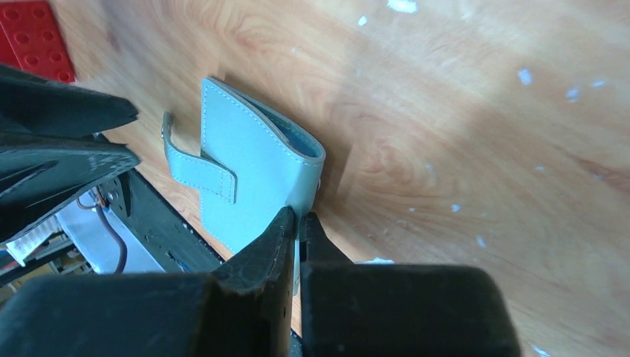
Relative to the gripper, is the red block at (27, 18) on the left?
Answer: Yes
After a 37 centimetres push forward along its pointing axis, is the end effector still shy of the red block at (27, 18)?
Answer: No
